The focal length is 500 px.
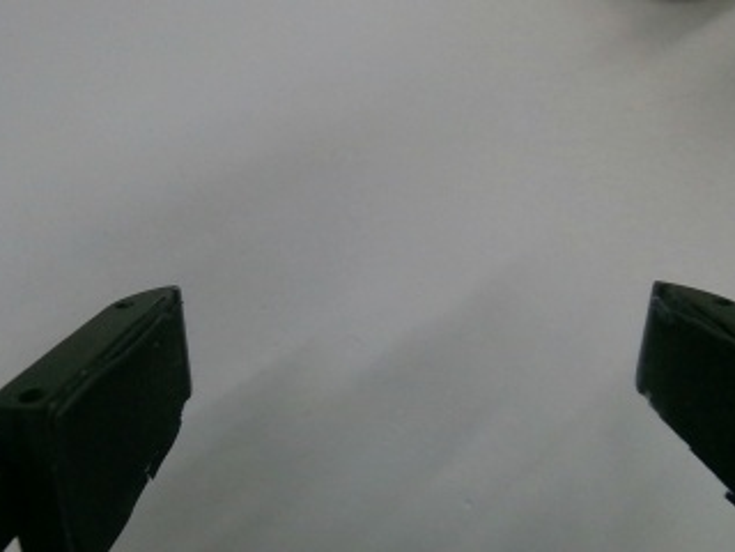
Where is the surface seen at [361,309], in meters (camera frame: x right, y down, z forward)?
(-0.002, 0.009, 0.137)

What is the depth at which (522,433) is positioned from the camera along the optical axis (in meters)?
0.123

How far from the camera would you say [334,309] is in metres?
0.136

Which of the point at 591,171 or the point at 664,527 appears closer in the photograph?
the point at 664,527

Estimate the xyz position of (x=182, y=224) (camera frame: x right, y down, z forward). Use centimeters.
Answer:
(-5.4, -1.5, 14.5)

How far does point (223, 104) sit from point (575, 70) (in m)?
0.134

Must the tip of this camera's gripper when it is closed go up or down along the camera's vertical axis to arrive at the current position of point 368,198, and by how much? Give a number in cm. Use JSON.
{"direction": "up", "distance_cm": 3.0}

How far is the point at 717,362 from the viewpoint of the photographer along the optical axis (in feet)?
0.243

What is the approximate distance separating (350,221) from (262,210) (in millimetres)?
27

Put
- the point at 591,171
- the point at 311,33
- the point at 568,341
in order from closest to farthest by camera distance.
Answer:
the point at 568,341, the point at 591,171, the point at 311,33

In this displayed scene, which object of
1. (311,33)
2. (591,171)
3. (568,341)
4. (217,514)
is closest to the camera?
(217,514)

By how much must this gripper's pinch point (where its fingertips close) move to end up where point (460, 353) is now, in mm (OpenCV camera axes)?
(16, 14, 20)

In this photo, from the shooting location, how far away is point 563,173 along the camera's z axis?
16.6cm

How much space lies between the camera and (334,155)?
0.534 feet

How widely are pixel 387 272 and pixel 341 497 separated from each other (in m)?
0.061

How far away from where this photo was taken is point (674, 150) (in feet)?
0.575

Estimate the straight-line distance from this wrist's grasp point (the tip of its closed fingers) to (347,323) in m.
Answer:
0.026

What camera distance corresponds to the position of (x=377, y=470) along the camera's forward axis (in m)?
0.117

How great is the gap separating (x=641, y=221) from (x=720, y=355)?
96 millimetres

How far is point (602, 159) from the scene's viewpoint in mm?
170

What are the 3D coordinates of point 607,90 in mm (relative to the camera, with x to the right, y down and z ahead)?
(91, -70, 188)

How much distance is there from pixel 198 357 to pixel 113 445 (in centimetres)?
6.2

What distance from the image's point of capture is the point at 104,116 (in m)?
0.164

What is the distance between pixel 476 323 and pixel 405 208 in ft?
0.138

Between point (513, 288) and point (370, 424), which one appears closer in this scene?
point (370, 424)

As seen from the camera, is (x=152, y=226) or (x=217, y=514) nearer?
(x=217, y=514)

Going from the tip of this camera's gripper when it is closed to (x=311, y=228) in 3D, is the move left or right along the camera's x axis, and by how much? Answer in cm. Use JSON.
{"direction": "left", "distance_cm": 2.5}
